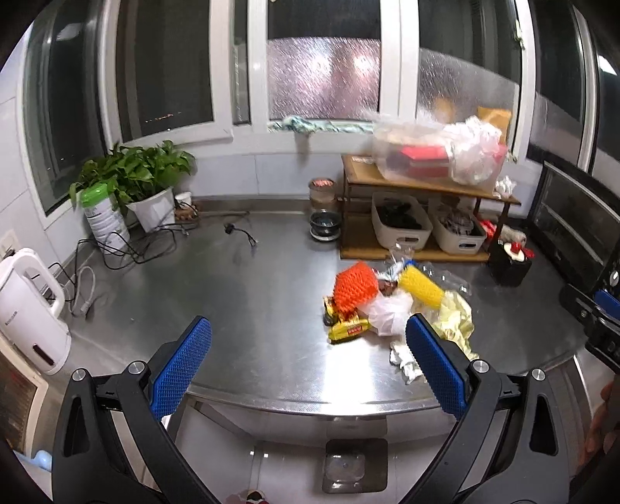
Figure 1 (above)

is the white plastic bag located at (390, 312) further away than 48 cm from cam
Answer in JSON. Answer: {"estimate": false}
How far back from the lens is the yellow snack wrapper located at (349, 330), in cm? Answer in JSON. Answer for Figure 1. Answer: {"estimate_cm": 36.4}
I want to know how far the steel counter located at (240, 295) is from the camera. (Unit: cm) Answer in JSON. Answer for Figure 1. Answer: {"estimate_cm": 46.8}
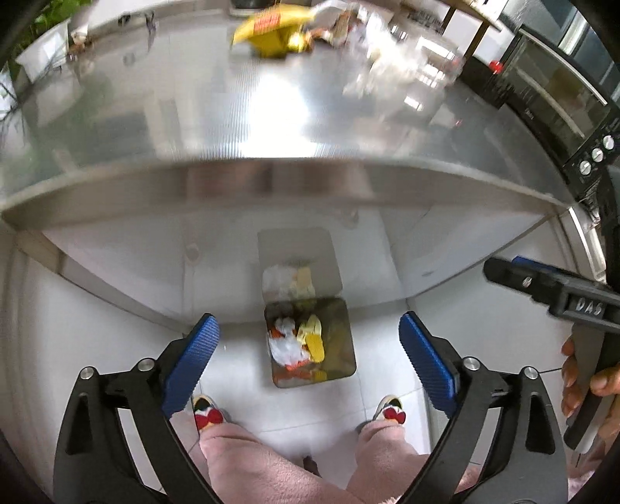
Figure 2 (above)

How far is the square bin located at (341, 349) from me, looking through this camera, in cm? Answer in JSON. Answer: {"estimate_cm": 54.4}
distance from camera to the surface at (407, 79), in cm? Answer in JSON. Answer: {"estimate_cm": 22.1}
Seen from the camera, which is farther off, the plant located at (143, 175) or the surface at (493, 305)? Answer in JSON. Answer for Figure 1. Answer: {"estimate": "plant located at (143, 175)"}
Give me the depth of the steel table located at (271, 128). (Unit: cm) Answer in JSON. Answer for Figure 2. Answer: {"estimate_cm": 12.4}
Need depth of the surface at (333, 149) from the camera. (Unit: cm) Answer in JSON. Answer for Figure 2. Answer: {"estimate_cm": 12.6}
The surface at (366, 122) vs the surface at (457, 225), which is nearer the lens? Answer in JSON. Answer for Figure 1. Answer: {"estimate": "surface at (457, 225)"}
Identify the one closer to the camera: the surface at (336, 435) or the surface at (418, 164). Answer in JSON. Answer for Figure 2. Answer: {"estimate": "surface at (418, 164)"}
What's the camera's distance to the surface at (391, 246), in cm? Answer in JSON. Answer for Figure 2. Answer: {"estimate_cm": 31.9}
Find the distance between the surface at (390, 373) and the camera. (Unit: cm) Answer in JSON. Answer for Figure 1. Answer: {"estimate_cm": 32.8}
